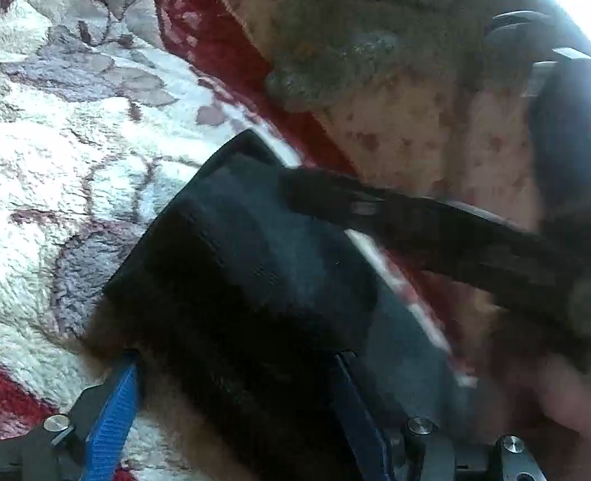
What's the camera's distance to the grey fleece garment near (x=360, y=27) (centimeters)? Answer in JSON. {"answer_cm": 37.6}
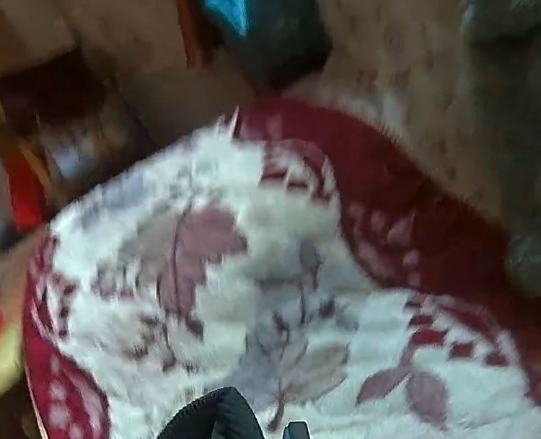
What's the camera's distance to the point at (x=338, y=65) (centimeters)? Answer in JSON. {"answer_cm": 74.1}
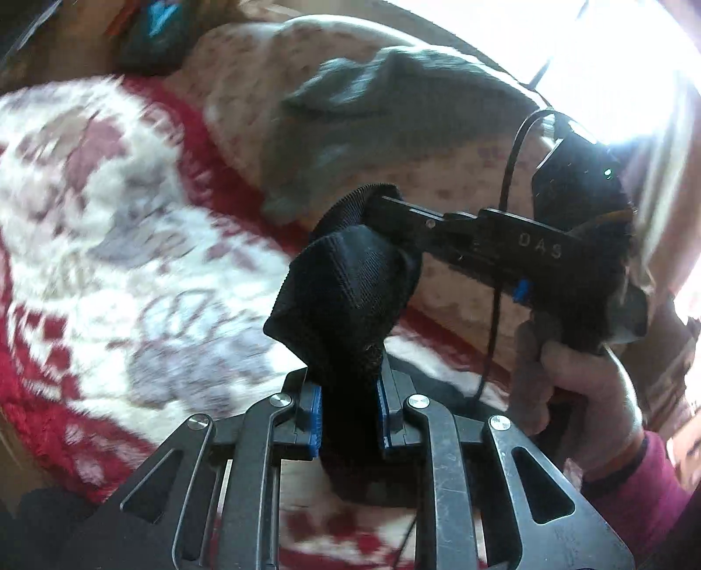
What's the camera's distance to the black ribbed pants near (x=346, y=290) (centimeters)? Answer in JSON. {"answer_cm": 9.1}
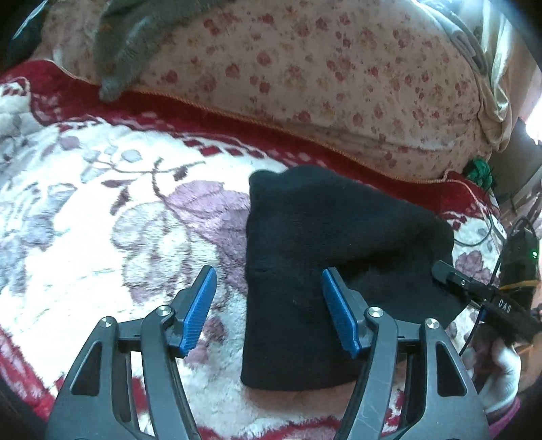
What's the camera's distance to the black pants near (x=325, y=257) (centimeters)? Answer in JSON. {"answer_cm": 13.1}
